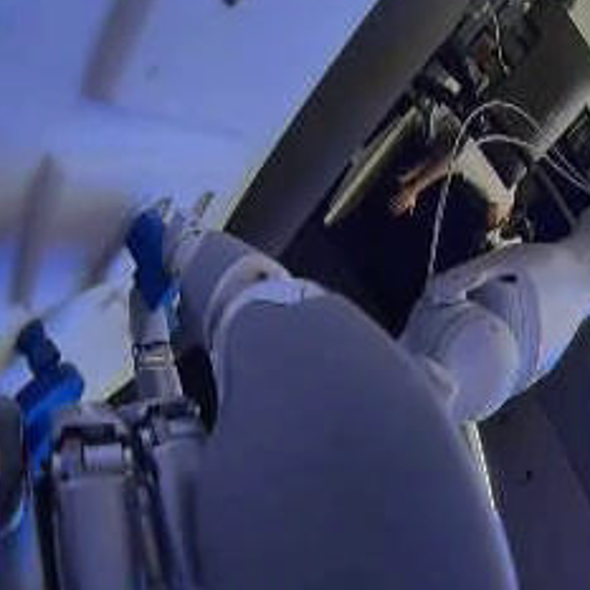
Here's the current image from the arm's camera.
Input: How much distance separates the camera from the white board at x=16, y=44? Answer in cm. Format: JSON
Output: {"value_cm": 5.1}
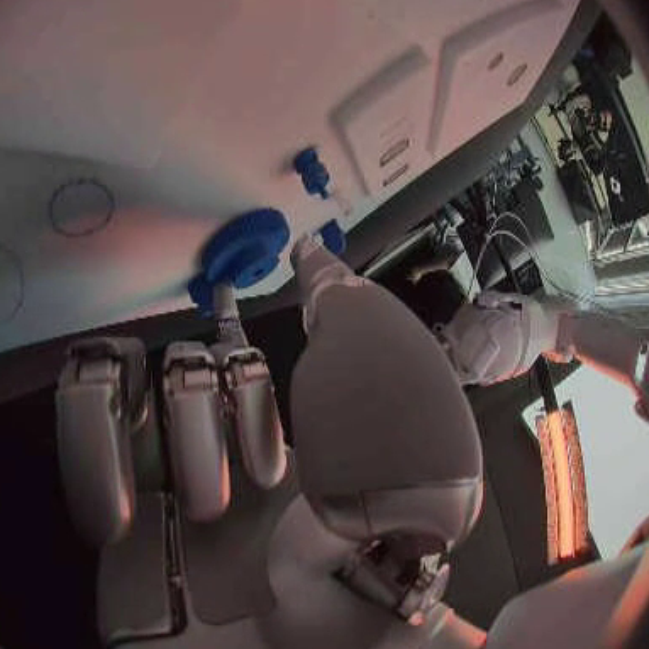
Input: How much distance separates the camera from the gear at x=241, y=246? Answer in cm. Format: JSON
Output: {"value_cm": 12.2}
